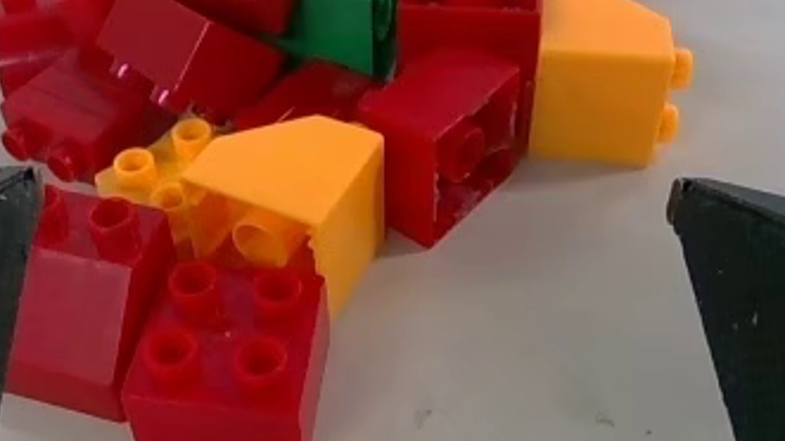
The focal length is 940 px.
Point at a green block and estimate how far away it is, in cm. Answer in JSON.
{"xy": [342, 24], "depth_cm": 20.6}
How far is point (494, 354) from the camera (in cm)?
16.0
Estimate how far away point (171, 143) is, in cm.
19.5
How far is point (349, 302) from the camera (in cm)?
17.4
